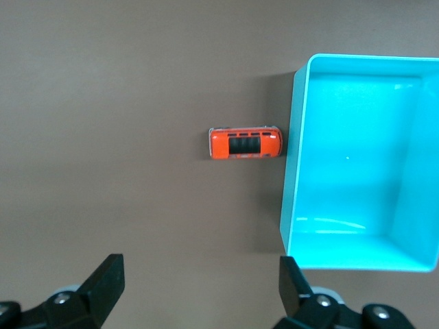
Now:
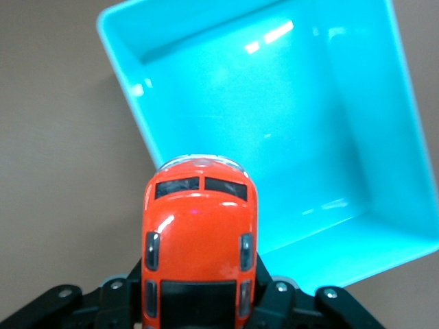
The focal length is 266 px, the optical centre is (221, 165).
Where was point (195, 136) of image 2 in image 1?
[303, 137]
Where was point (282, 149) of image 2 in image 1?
[352, 170]
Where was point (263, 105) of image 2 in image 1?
[355, 137]
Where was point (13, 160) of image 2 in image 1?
[182, 101]
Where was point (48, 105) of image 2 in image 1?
[222, 77]
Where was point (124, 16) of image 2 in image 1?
[322, 59]
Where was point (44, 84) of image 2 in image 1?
[227, 62]
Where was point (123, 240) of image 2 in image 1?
[223, 184]
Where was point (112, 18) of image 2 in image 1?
[317, 58]
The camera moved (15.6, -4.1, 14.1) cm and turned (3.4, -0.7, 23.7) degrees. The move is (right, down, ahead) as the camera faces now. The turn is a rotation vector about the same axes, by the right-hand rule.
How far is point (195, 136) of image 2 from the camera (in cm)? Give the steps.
Same point in image 1: (303, 137)
Lens distortion: small
With the camera's turn undone = (303, 137) rotated by (-3.4, 0.7, -23.7) degrees = (291, 121)
Disparity in x = 291 − 195 = 96 px
Pixels from centre = 291 − 221 = 70 px
Depth = (focal length × move right − pixels from centre × move ahead) / disparity = (266 × 15.6 − 70 × 14.1) / 96 = (4149.6 − 987) / 96 = 3162.6 / 96 = 32.9 cm
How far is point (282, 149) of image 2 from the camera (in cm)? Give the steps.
Same point in image 1: (352, 170)
Lens distortion: small
With the camera's turn undone = (352, 170) rotated by (-3.4, 0.7, -23.7) degrees = (350, 131)
Disparity in x = 350 − 282 = 68 px
Pixels from centre = 350 − 221 = 129 px
Depth = (focal length × move right − pixels from centre × move ahead) / disparity = (266 × 15.6 − 129 × 14.1) / 68 = (4149.6 − 1818.9) / 68 = 2330.7 / 68 = 34.3 cm
